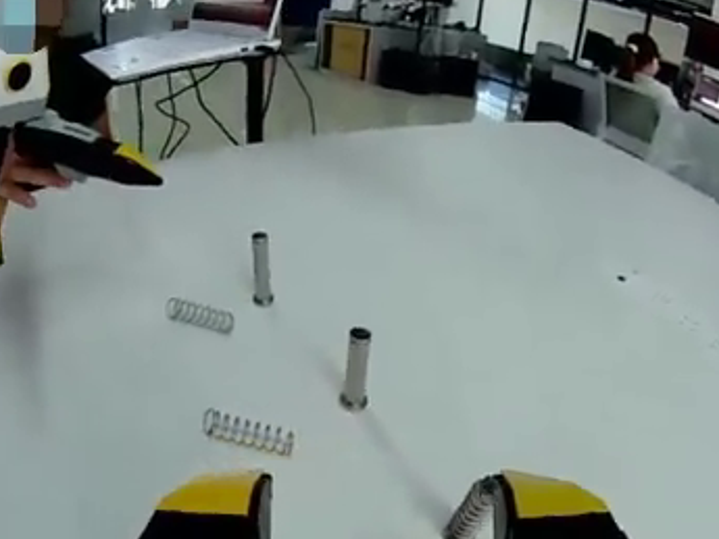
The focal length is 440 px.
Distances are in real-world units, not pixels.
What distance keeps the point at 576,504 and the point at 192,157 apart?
0.677 m

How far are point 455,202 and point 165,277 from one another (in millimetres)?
382

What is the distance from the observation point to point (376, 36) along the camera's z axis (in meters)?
4.250

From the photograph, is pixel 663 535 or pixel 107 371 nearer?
pixel 663 535

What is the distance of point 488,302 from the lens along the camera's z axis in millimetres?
384

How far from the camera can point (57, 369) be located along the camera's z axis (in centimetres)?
25.6

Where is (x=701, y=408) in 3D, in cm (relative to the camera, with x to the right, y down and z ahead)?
(29.6, 11.4, 28.3)

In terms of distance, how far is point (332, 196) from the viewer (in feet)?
1.801

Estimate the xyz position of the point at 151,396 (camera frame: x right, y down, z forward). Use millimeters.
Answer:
(-134, 79, 253)

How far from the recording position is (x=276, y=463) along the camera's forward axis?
22.5 cm

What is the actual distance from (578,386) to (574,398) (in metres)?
0.016

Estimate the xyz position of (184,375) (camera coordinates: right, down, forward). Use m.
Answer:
(-0.117, 0.069, 0.273)

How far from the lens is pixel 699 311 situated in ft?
1.401

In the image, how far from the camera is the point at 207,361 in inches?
11.32

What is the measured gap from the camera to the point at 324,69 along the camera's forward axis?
478.1 cm

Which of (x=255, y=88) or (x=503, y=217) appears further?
(x=255, y=88)

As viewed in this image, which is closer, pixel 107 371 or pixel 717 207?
pixel 107 371

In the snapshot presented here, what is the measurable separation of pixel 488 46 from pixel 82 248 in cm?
553.3

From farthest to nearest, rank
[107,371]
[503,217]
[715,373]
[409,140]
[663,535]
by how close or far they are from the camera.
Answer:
[409,140]
[503,217]
[715,373]
[107,371]
[663,535]

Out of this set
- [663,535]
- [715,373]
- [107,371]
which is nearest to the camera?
[663,535]

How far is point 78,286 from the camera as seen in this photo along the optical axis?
0.340 m

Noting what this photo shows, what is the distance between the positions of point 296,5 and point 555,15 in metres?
3.148

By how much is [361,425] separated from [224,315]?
14.2 centimetres
